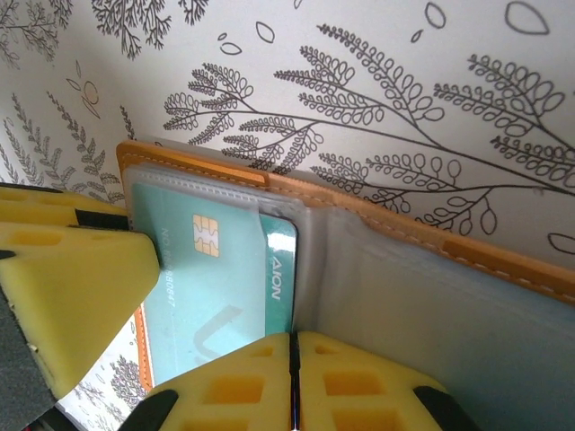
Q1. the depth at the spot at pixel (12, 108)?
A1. Depth: 14.7 centimetres.

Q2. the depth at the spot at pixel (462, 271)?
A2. Depth: 6.5 centimetres.

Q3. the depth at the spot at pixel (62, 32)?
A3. Depth: 11.2 centimetres.

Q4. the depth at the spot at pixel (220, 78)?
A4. Depth: 8.5 centimetres.

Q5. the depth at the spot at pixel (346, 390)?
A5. Depth: 7.2 centimetres.

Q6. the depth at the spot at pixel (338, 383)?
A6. Depth: 7.1 centimetres.

